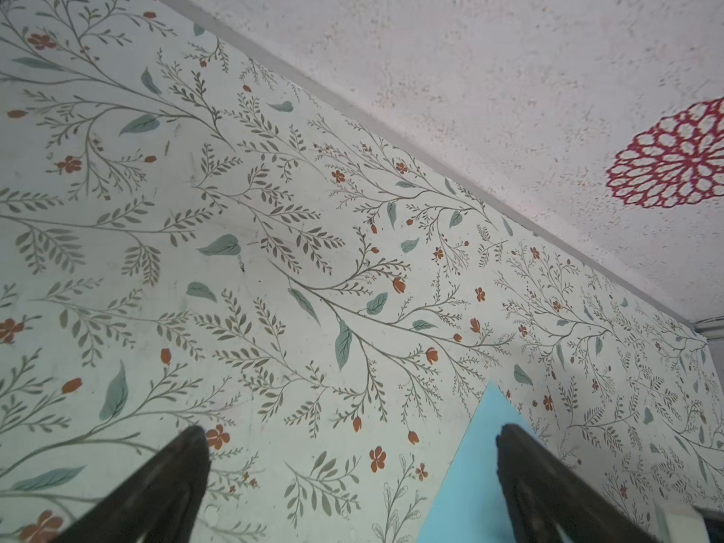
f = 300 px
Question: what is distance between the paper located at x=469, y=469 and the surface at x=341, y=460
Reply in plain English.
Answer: The Euclidean distance from the paper located at x=469, y=469 to the surface at x=341, y=460 measures 5.2 inches.

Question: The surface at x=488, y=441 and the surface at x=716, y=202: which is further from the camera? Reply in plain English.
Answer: Comparing the surface at x=716, y=202 and the surface at x=488, y=441, the more distant object is the surface at x=716, y=202.

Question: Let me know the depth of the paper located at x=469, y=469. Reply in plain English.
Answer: From the viewpoint of this photo, the paper located at x=469, y=469 is 11.4 inches away.

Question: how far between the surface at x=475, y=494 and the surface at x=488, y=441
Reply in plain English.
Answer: distance from the surface at x=475, y=494 to the surface at x=488, y=441 is roughly 1.8 inches

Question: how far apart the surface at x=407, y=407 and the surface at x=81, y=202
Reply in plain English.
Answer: The Euclidean distance from the surface at x=407, y=407 to the surface at x=81, y=202 measures 11.8 inches.

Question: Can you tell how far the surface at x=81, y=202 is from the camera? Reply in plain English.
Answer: The camera is separated from the surface at x=81, y=202 by 8.4 inches.

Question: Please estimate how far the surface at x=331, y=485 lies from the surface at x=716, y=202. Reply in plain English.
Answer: The 3D distance between the surface at x=331, y=485 and the surface at x=716, y=202 comes to 23.7 inches.

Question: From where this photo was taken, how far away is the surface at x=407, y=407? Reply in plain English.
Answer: The surface at x=407, y=407 sits 11.0 inches from the camera.

